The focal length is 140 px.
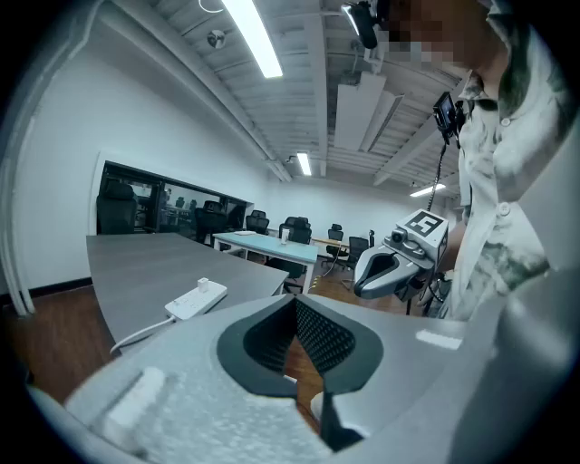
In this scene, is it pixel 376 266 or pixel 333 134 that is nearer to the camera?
pixel 376 266

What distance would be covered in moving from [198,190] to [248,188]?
4.773 ft

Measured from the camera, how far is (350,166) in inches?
137.04

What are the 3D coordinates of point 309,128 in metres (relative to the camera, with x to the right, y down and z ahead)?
(0.343, -1.944, 2.227)

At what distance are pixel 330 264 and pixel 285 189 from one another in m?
2.682

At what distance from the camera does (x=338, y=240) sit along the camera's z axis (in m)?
3.693

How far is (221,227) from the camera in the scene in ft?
6.321

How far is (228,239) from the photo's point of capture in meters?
1.378

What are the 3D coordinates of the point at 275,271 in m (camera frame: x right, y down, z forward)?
(-0.091, 0.242, 0.787)

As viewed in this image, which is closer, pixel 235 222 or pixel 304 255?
pixel 304 255

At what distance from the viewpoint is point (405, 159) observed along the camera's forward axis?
1944 mm

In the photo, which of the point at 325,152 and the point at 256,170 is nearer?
the point at 325,152

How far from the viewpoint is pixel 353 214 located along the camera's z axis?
12.698 ft

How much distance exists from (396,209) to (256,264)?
4.493 metres

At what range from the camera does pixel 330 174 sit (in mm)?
3970

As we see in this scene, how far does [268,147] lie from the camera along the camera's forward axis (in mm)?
2566

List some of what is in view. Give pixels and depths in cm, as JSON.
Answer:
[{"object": "strip", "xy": [196, 300], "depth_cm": 33.8}]

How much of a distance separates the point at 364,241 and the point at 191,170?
10.886ft
